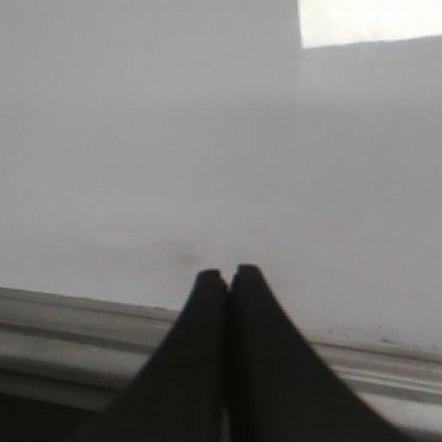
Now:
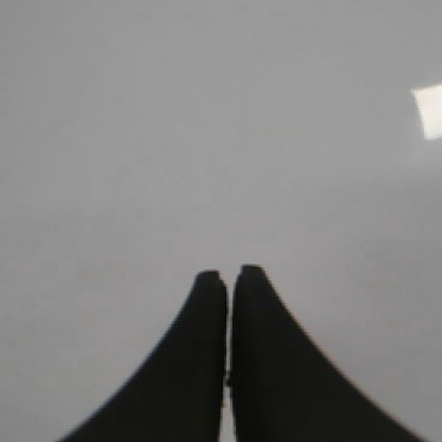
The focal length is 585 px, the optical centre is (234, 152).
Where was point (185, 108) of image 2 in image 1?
out of view
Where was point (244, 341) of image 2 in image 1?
on the gripper
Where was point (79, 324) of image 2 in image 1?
out of view
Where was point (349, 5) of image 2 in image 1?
out of view
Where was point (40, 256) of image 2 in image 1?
out of view
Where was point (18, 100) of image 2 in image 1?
out of view
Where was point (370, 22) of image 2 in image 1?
out of view
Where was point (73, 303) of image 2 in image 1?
out of view
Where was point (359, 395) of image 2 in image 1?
on the gripper
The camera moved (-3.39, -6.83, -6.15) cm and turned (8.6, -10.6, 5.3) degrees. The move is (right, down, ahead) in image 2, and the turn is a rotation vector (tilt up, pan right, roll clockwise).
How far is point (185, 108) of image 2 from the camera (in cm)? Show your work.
Match in image 1: out of view, so can't triangulate
Depth by eye ≈ 30.6 cm
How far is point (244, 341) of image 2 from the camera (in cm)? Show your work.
Match in image 1: it moves with the camera, so can't triangulate
Depth by eye ≈ 8.8 cm
